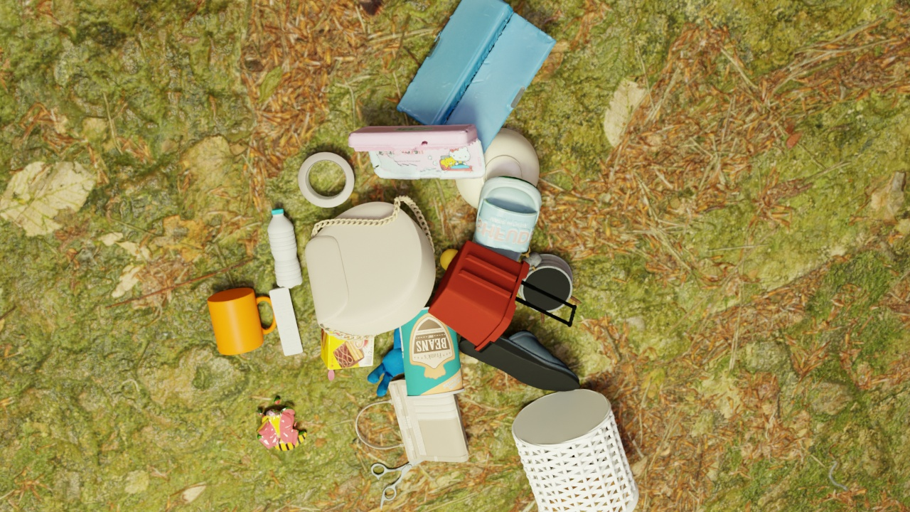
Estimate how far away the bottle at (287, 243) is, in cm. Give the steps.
Edges: (277, 208), (290, 288)
Real size ≈ 14.0 cm
Apparent size = √((290 − 277)² + (288 − 208)²) = 81 px
Focal length ≈ 650 px
Distance from the camera = focal length × real size ÷ apparent size = 650 × 14.0 ÷ 81 = 112.3 cm
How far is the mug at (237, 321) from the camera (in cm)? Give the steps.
Edges: (234, 288), (250, 351)
Real size ≈ 11.4 cm
Apparent size = √((250 − 234)² + (351 − 288)²) = 65 px
Distance from the camera = focal length × real size ÷ apparent size = 650 × 11.4 ÷ 65 = 114.0 cm
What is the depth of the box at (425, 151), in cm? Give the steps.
Edges: (350, 147), (481, 144)
Real size ≈ 21.1 cm
Apparent size = √((481 − 350)² + (147 − 144)²) = 131 px
Distance from the camera = focal length × real size ÷ apparent size = 650 × 21.1 ÷ 131 = 104.7 cm
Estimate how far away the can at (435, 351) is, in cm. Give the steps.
Edges: (426, 308), (426, 395)
Real size ≈ 14.7 cm
Apparent size = 395 − 308 = 87 px
Distance from the camera = focal length × real size ÷ apparent size = 650 × 14.7 ÷ 87 = 109.8 cm
